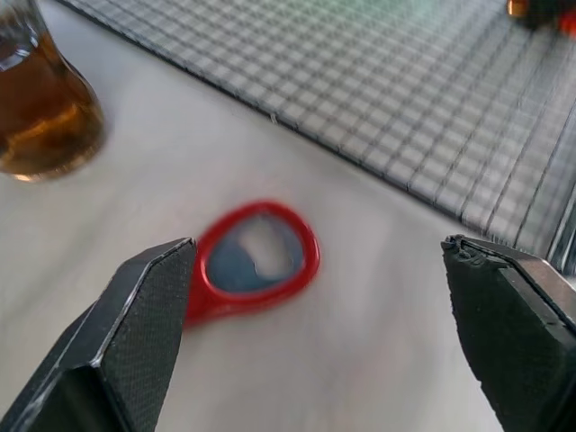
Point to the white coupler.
I'd need a view that shows the white coupler, and this one doesn't.
